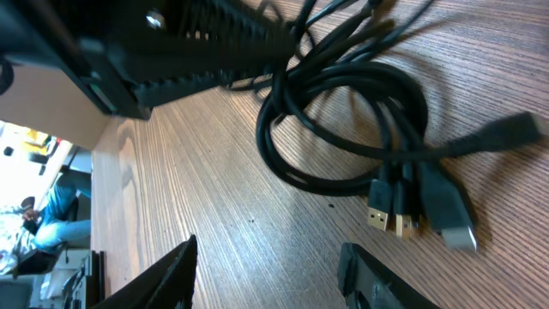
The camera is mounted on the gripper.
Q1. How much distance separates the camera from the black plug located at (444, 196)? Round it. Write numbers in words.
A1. Fourteen centimetres.

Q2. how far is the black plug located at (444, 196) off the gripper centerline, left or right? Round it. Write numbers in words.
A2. Right nine centimetres.

